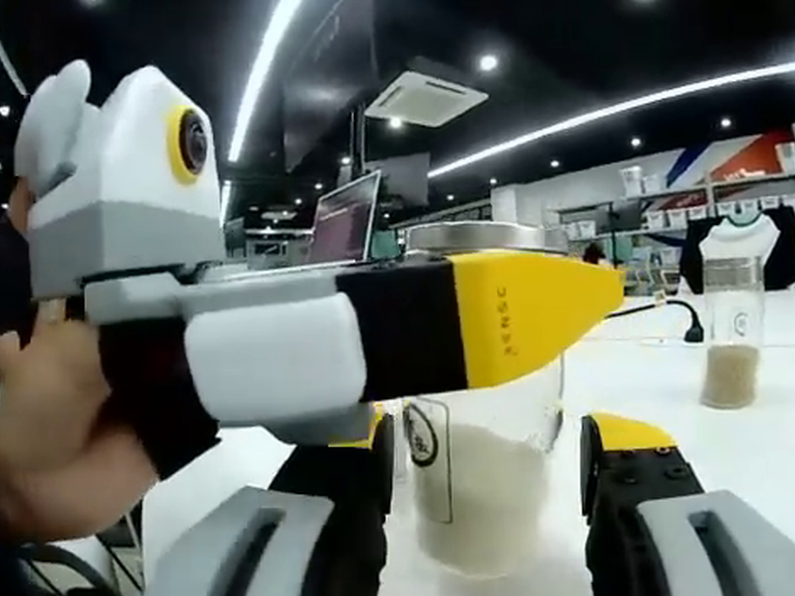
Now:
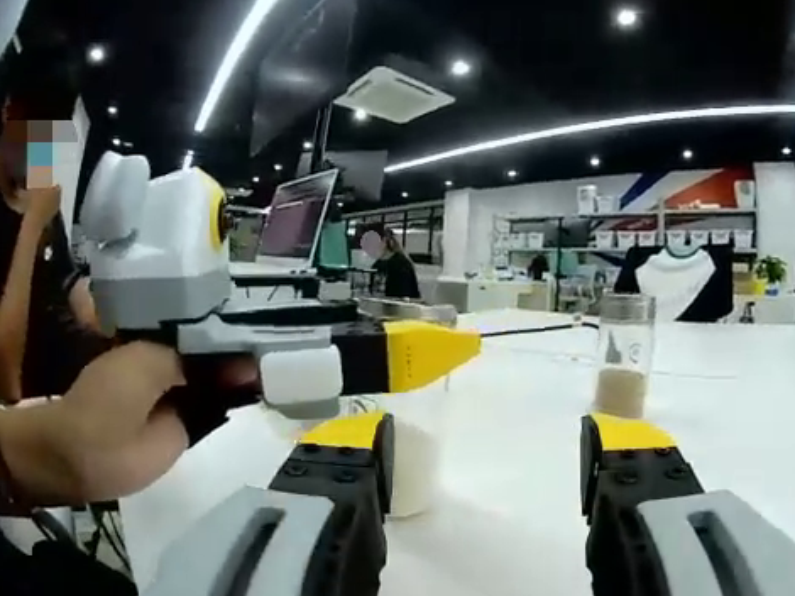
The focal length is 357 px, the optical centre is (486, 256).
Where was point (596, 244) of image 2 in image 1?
[648, 226]
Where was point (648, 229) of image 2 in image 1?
[698, 204]
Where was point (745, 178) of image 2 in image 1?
[785, 141]
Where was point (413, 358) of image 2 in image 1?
moved
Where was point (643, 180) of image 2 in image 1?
[686, 154]
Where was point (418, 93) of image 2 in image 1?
[450, 95]
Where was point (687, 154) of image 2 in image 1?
[726, 123]
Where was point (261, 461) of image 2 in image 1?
hidden
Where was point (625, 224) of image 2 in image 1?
[674, 202]
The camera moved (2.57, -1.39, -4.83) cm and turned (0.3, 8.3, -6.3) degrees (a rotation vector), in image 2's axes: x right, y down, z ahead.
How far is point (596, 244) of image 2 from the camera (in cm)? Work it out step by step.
In image 1: (648, 226)
Lens distortion: too large to triangulate
Estimated depth ≈ 532.3 cm
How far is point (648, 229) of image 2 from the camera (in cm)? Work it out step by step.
In image 1: (698, 204)
Lens distortion: too large to triangulate
Estimated depth ≈ 485.1 cm
